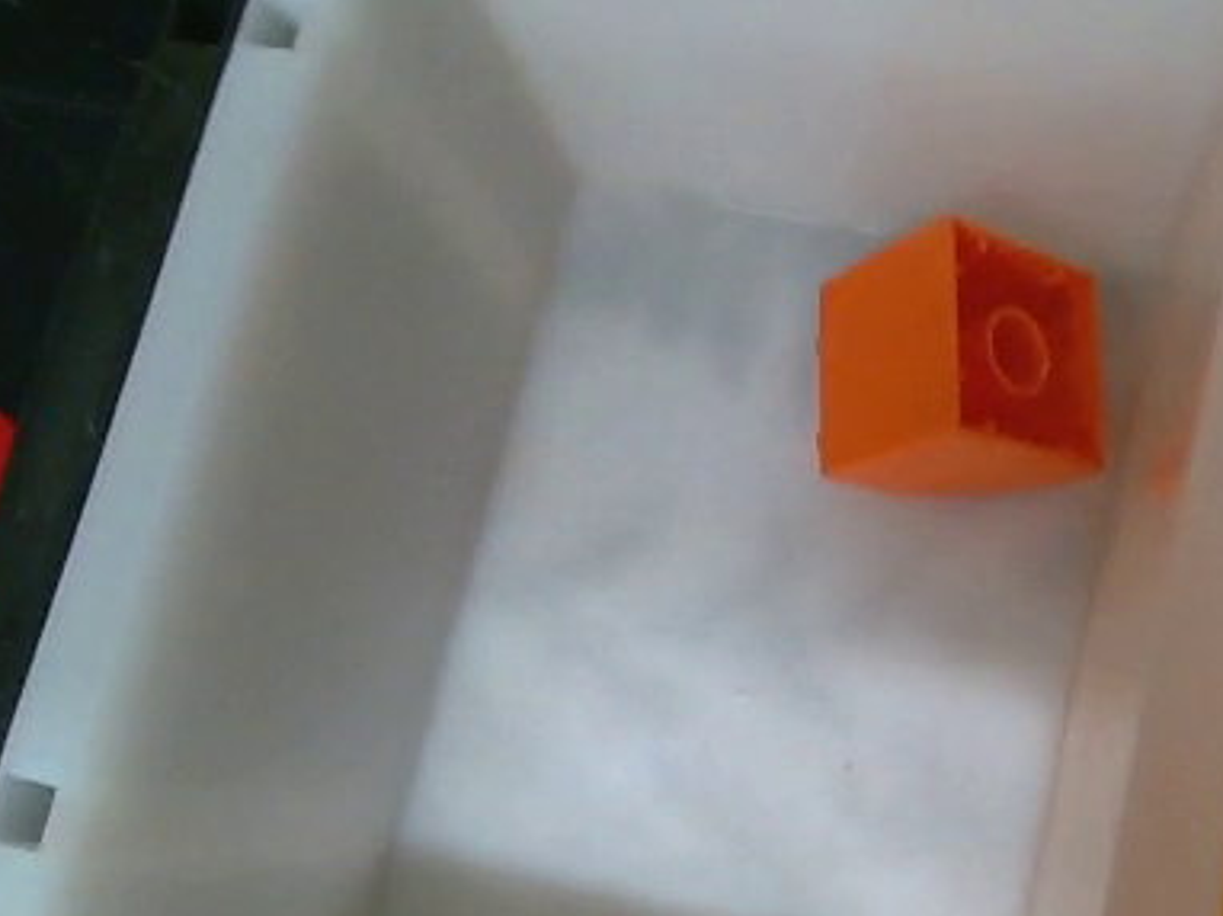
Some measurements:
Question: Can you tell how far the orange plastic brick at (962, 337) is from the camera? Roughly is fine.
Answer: About 0.17 meters

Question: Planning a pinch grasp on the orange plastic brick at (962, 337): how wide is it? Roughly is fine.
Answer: About 0.04 meters

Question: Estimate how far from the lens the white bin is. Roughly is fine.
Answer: About 0.20 meters

